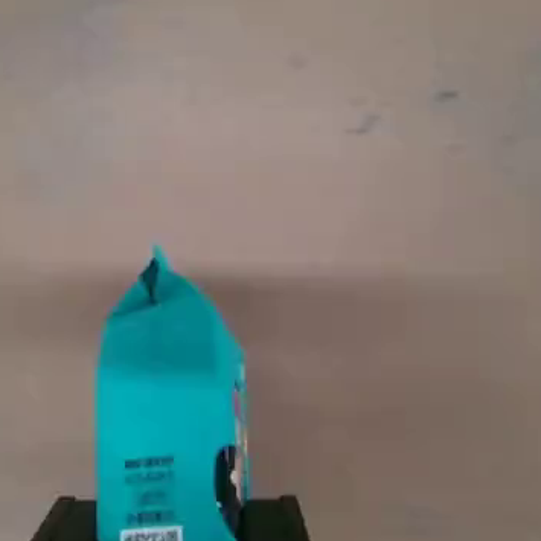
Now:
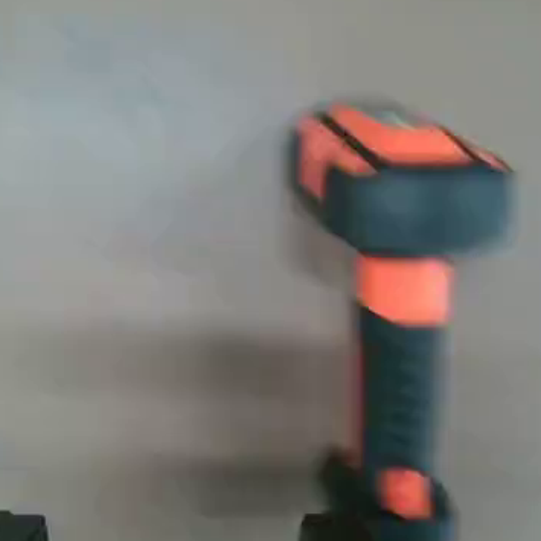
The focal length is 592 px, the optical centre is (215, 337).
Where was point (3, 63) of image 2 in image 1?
[467, 104]
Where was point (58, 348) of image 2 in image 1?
[502, 408]
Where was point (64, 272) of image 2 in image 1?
[515, 328]
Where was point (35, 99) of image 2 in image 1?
[499, 143]
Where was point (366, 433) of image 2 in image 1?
out of view
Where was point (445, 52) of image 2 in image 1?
out of view
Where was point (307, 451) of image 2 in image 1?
out of view
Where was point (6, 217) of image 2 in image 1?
[458, 273]
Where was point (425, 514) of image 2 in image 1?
out of view
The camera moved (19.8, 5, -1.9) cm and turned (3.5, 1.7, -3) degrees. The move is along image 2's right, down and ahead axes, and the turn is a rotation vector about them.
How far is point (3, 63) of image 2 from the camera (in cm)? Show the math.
In image 1: (467, 104)
Lens distortion: small
Corrected for the turn = (467, 104) rotated by (-3.5, -1.7, 3) degrees = (452, 160)
Disparity in x = 452 - 3 = 449 px
Pixels from centre = 452 - 215 = 237 px
Depth = (focal length × move right - pixels from centre × move ahead) / disparity = (592 × 19.8 - 237 × (-1.9)) / 449 = (11721.6 - (-450.3)) / 449 = 12171.9 / 449 = 27.1 cm
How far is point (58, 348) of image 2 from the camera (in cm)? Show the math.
In image 1: (502, 408)
Lens distortion: small
Corrected for the turn = (502, 408) rotated by (-3.5, -1.7, 3) degrees = (478, 458)
Disparity in x = 478 - 58 = 420 px
Pixels from centre = 478 - 215 = 263 px
Depth = (focal length × move right - pixels from centre × move ahead) / disparity = (592 × 19.8 - 263 × (-1.9)) / 420 = (11721.6 - (-499.7)) / 420 = 12221.3 / 420 = 29.1 cm
